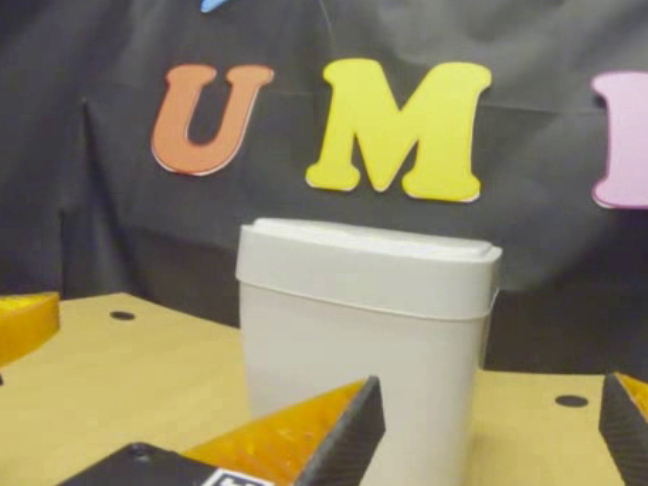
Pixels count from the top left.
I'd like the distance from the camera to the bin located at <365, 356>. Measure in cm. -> 31.2
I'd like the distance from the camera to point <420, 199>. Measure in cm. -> 84.3
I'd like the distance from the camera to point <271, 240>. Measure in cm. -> 33.3
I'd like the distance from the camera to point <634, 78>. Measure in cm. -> 64.1
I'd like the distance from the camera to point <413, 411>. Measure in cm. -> 30.5
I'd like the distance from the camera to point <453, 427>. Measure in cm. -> 30.4
